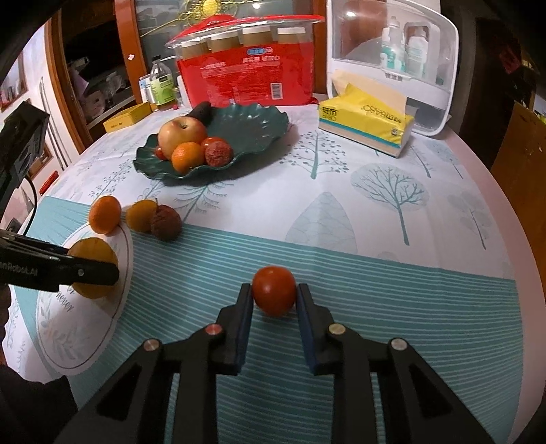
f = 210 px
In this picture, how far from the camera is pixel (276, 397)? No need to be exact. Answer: It's 10 centimeters away.
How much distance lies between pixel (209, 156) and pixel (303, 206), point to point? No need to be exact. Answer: I get 11 centimeters.
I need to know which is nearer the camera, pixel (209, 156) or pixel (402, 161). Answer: I'd say pixel (209, 156).
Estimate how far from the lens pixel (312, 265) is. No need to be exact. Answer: 15 centimeters or so.
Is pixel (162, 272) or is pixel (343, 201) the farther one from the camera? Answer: It's pixel (343, 201).
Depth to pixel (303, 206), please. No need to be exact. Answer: Estimated at 19 centimeters.
